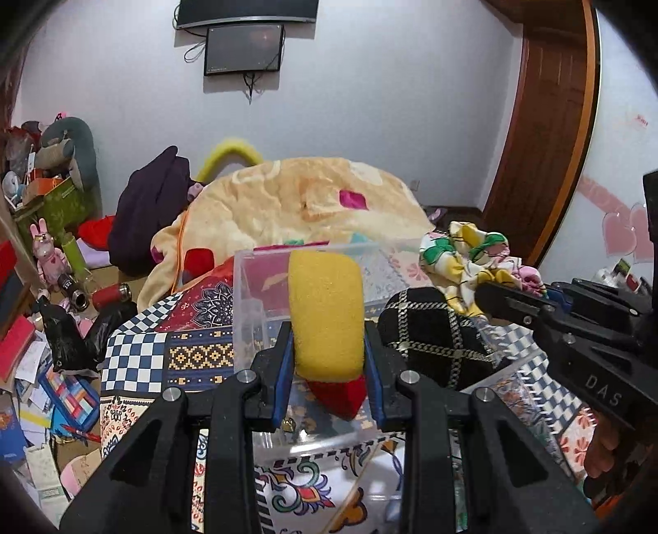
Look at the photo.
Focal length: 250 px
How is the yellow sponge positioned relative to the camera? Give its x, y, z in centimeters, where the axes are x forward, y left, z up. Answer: (11.0, 0.2, -2.0)
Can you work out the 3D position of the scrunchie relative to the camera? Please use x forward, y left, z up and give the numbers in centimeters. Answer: (13.9, -8.6, 0.4)
